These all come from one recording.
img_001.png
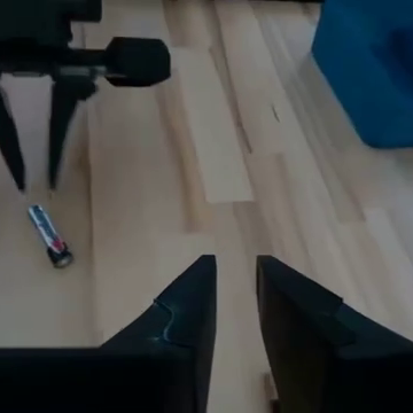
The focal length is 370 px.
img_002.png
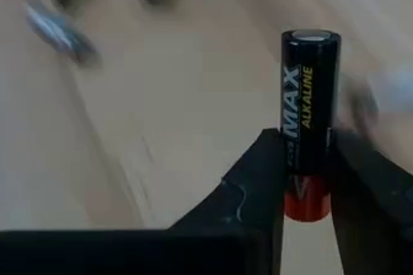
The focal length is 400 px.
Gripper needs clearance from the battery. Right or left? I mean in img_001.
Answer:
Right
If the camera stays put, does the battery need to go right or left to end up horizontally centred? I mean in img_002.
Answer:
Left
